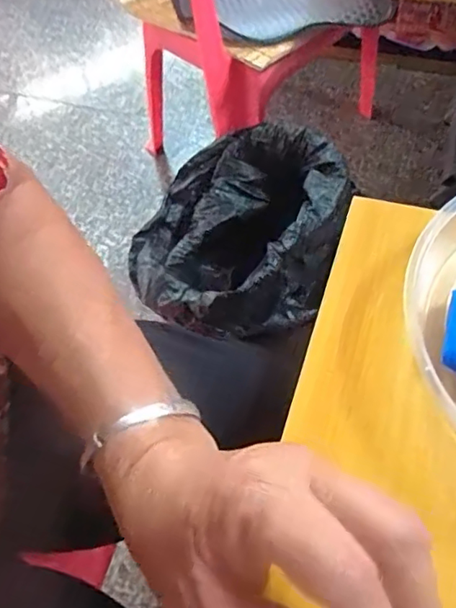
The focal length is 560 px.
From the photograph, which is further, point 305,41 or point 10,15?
point 10,15

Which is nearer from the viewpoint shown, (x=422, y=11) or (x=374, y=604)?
(x=374, y=604)

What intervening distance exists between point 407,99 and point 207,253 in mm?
792

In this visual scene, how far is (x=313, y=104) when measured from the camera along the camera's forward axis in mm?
1337

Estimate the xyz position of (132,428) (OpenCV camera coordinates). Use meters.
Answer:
(-0.039, 0.053, 0.252)

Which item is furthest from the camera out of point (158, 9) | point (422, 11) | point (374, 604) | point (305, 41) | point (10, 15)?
point (10, 15)

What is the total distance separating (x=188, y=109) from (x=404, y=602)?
1.283m

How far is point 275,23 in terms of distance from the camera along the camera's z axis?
0.922m

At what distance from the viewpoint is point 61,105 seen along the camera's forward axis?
138.3 centimetres

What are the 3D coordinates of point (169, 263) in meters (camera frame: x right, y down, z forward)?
(-0.071, -0.056, 0.735)

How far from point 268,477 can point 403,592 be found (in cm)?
5.5

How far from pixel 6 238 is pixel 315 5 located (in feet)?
2.767

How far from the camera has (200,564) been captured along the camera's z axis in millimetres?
196

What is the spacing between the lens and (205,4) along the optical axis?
78.0 centimetres

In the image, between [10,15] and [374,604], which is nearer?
[374,604]

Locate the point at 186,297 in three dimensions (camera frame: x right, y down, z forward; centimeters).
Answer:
(-4.5, -1.0, 68.2)

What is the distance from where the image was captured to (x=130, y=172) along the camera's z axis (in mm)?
1209

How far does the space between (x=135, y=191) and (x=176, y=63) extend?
52.7 centimetres

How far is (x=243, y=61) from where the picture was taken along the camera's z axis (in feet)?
2.710

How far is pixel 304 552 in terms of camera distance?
0.576ft

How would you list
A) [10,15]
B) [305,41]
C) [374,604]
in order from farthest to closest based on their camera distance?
1. [10,15]
2. [305,41]
3. [374,604]

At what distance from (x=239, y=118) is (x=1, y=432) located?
0.691 metres

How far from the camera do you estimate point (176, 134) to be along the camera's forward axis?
1.309 meters
